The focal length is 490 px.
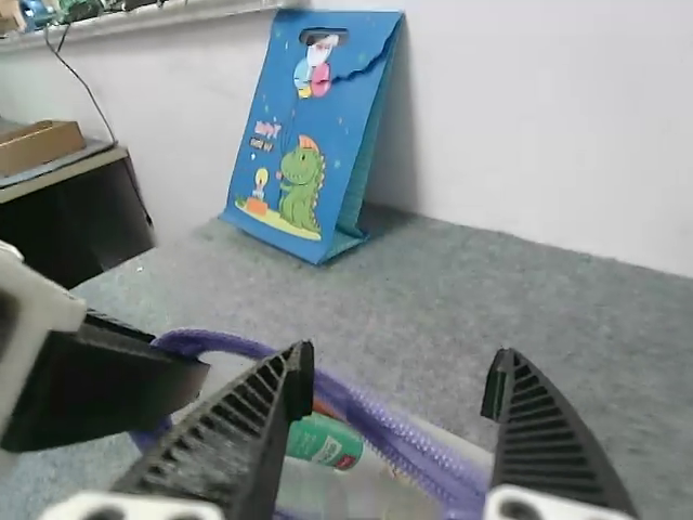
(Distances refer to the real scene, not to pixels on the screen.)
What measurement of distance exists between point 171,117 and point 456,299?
2.485ft

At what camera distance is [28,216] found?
4.174 ft

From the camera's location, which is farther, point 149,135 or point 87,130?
point 87,130

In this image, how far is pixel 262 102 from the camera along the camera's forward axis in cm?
60.8

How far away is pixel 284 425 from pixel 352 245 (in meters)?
0.441

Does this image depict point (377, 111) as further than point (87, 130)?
No

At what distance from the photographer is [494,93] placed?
1.512 feet

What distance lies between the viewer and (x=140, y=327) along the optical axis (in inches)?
19.25

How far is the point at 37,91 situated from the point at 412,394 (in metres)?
1.674

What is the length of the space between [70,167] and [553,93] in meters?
1.123

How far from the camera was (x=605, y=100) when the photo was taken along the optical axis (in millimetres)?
397

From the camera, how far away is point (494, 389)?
10.9 centimetres

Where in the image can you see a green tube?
(325, 442)

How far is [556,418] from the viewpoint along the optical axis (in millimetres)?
93

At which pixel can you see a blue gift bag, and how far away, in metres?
(314, 130), 0.546 metres

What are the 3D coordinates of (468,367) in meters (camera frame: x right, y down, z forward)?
(0.083, 0.080, 0.365)

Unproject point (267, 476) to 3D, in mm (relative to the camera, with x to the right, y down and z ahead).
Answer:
(-16, 39, 89)

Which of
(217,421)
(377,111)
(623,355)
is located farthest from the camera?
(377,111)

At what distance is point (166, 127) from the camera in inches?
39.22
